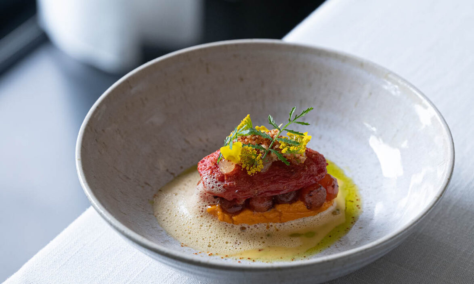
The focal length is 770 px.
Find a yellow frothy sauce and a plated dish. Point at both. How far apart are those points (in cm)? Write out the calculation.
Yellow frothy sauce: at (253, 237), depth ≈ 45.2 cm
Plated dish: at (260, 196), depth ≈ 45.8 cm
Gap in the image plane ≈ 2.4 cm
Depth gap = 45.8 - 45.2 = 0.6 cm
Total distance = √(gap in the image plane² + depth gap²) = √(2.4² + 0.6²) = 2.5 cm
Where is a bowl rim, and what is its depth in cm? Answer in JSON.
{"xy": [263, 266], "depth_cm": 36.8}
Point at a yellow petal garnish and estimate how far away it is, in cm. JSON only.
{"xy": [296, 147], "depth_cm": 45.2}
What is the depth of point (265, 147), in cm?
45.6
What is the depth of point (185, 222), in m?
0.46
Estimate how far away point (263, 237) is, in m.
0.45
